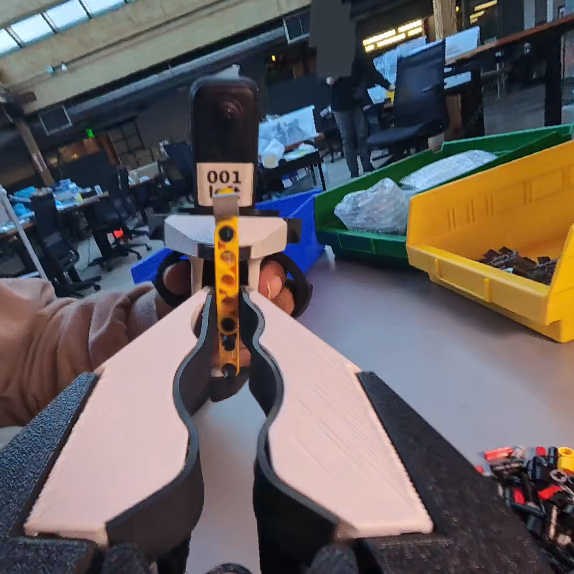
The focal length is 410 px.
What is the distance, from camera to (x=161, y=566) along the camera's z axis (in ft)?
0.695

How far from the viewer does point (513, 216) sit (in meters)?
0.531

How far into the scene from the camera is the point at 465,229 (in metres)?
0.521

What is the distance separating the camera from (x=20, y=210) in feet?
11.237

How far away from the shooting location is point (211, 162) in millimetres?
285

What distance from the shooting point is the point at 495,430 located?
0.285 meters

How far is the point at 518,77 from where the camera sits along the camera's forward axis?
5.710m

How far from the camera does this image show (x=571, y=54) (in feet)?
18.879

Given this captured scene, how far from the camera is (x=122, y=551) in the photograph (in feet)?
0.172
